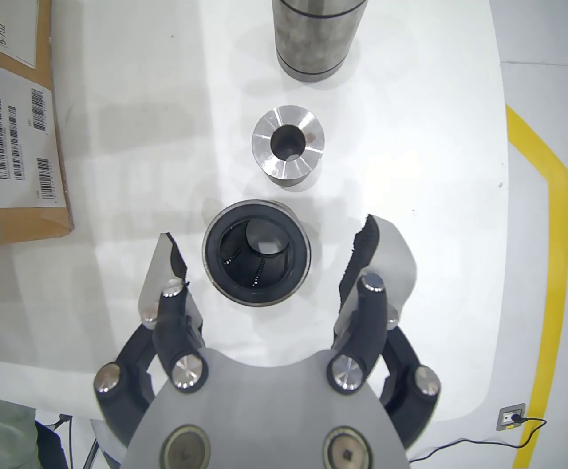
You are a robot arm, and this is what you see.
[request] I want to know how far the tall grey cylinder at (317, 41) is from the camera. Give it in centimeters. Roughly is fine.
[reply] 11 cm
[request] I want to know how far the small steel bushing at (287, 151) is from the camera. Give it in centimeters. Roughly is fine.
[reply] 11 cm
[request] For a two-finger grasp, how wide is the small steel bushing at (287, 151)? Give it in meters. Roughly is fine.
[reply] 0.04 m
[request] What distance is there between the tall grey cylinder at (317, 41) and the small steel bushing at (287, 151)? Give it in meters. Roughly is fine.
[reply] 0.06 m
